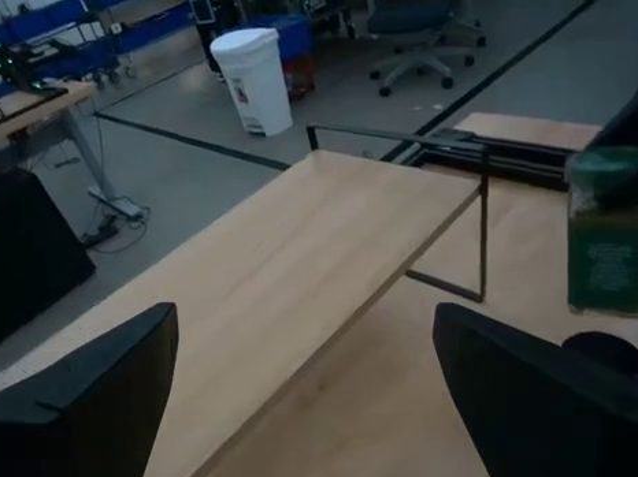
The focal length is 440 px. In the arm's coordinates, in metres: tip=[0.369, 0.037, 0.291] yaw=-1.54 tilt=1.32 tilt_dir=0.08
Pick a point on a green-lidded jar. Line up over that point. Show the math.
Green-lidded jar: at (608, 233)
Spot straight below the gripper: below the image
Error right in the image ≈ 0.179 m
Error up in the image ≈ 0.145 m
Image right, in the arm's axes = (cos(yaw), sin(yaw)) = (cos(-1.54), sin(-1.54)) = (0.031, -1.000)
Image up, in the arm's axes = (-sin(yaw), cos(yaw)) = (1.000, 0.031)
Move = error right × image right + error up × image up = 0.179 × (0.031, -1.000) + 0.145 × (1.000, 0.031) = (0.151, -0.175) m
Target = tip + move = (0.369, 0.037) + (0.151, -0.175) = (0.520, -0.138) m
Length of the move = √(0.151² + (-0.175)²) = 0.231 m
Lined up before moving (within 0.02 m)? 0.231 ≥ 0.02, so no
